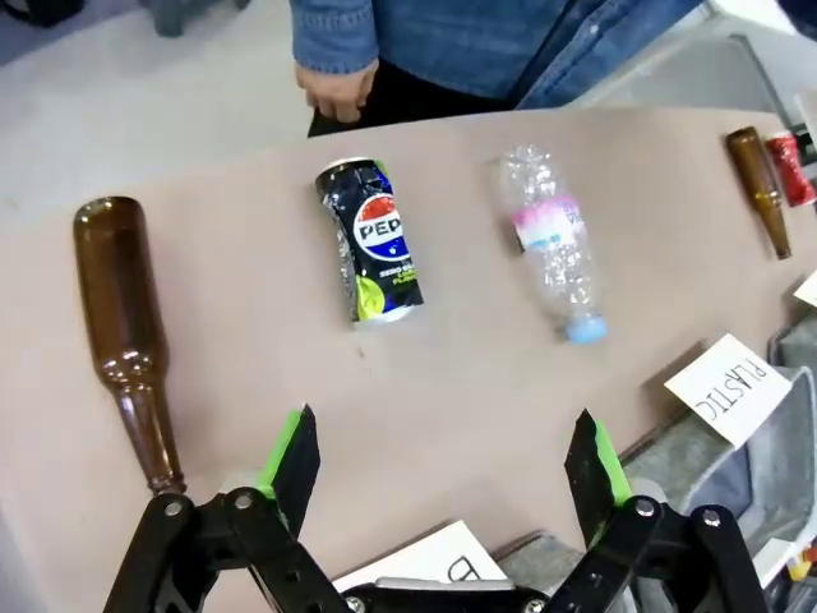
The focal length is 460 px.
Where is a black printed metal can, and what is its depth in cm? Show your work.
Position in the image: (355, 192)
Endpoints: (339, 247), (402, 230)
Span in the image = √((402 − 339)² + (247 − 230)²) = 65 px
Real span ≈ 4.7 cm
Distance from the camera = focal length × real span ÷ span in the image = 460 × 4.7 ÷ 65 = 33.3 cm
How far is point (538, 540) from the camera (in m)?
0.359
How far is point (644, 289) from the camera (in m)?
0.453
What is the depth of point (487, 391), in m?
0.374
